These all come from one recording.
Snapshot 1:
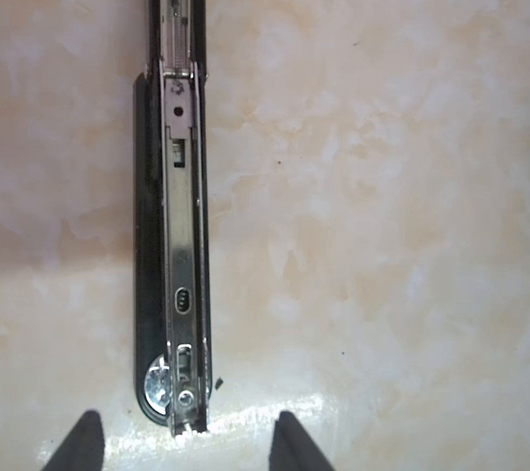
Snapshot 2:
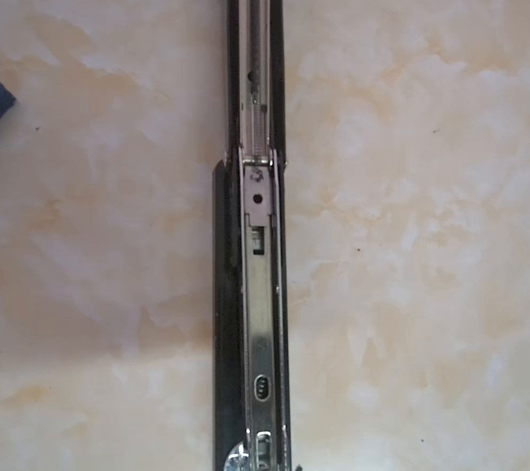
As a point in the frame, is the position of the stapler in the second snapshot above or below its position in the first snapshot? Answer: below
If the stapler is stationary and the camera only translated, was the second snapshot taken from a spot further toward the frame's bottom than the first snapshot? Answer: no
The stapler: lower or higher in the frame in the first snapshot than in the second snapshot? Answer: higher
